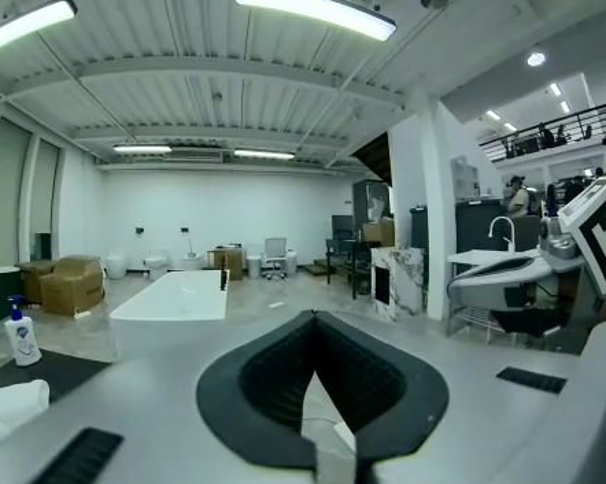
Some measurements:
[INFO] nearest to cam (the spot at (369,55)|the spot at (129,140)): The spot at (369,55).
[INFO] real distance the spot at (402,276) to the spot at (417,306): 0.49 metres.
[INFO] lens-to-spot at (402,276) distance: 2.22 metres.
